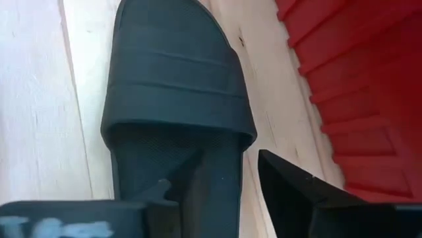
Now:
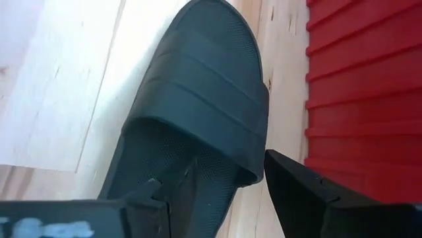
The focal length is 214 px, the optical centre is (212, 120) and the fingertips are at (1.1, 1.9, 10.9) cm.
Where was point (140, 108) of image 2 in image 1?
[106, 117]
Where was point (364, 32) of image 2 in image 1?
out of view
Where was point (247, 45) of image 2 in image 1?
[201, 17]
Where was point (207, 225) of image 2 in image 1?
[228, 198]
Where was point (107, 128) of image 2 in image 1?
[103, 148]
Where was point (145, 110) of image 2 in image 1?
[109, 118]
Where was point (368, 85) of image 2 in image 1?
out of view
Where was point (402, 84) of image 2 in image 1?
out of view
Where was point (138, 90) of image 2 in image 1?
[105, 101]
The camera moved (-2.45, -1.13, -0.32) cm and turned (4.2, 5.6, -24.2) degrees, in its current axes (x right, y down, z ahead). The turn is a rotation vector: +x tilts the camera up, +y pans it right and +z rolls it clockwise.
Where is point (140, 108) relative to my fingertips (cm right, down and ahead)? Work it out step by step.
Same point in image 1: (106, 117)
Lens distortion: small
Without the rotation = (106, 117) rotated by (-4.2, -5.6, 24.2) degrees = (88, 83)
Disparity in x = 88 - 140 = -52 px
Pixels from centre = 88 - 212 = -124 px
Depth = (focal length * move right - pixels from centre * move ahead) / disparity = (214 * (-2.45) - (-124) * (-0.32)) / (-52) = (-524.3 - 39.68) / (-52) = -563.98 / (-52) = 10.8 cm
Right of the camera = (x - centre x) * depth / focal length = (140 - 212) * 10.8 / 214 = -3.6 cm
Down from the camera = (y - centre y) * depth / focal length = (108 - 120) * 10.8 / 214 = -0.6 cm
From the fingertips = (right, down, depth) - fingertips = (-3.6, -0.6, 10.8) - (1.1, 1.9, 10.9) = (-4.7, -2.5, -0.1) cm
Is that point where the fingertips would close? no
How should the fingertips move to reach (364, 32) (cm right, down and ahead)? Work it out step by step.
Same point in image 1: out of view, so can't triangulate
Depth by eye: about 19.2 cm
Right of the camera: about 13.9 cm
Down from the camera: about -8.0 cm
From the fingertips = (right, down, depth) - fingertips = (13.9, -8.0, 19.2) - (1.1, 1.9, 10.9) = (12.8, -9.9, 8.3) cm
Is that point where the fingertips would close? no
